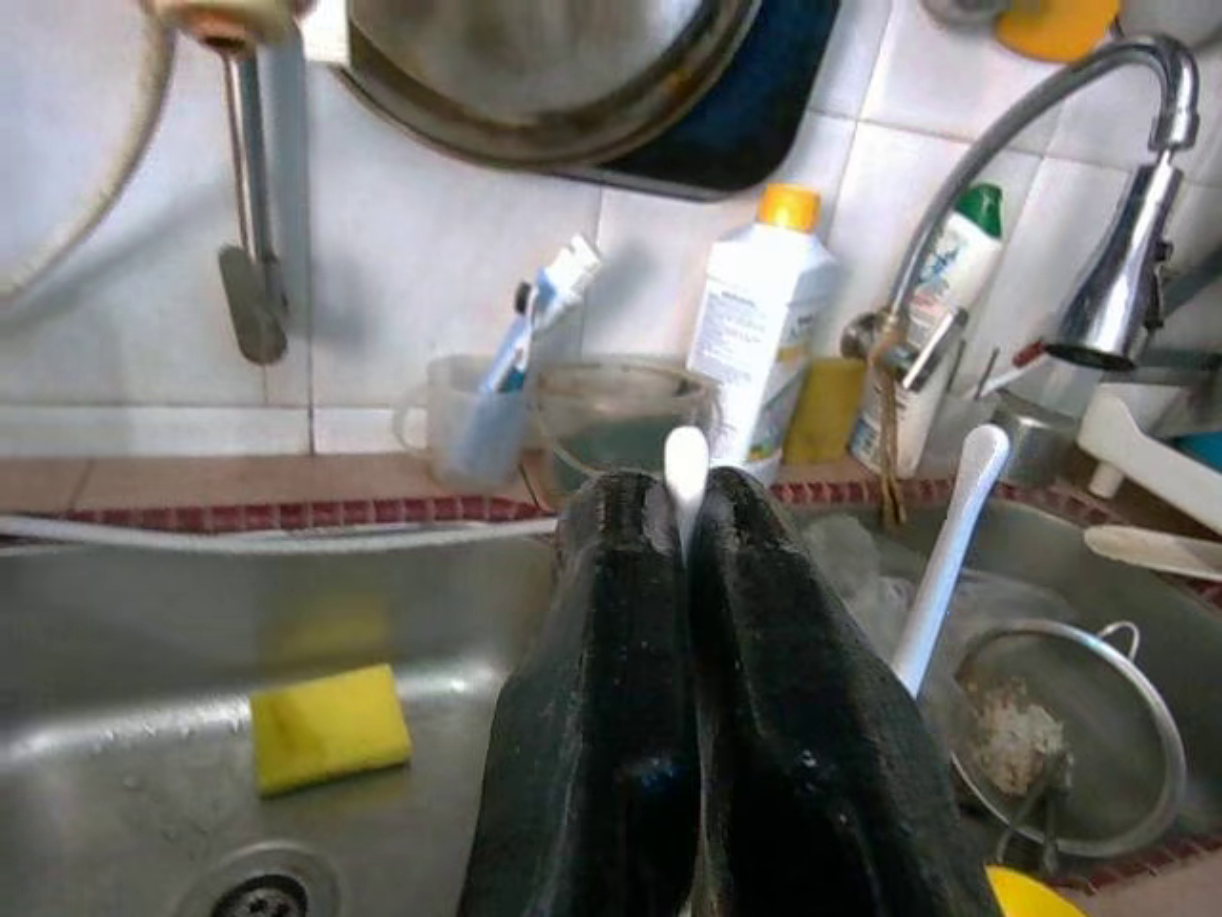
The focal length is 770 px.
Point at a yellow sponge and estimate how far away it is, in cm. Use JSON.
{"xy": [329, 726], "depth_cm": 50.1}
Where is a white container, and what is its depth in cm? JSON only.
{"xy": [774, 277], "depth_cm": 50.7}
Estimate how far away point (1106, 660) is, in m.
0.595
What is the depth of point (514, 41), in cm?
40.0
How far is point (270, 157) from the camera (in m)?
0.448
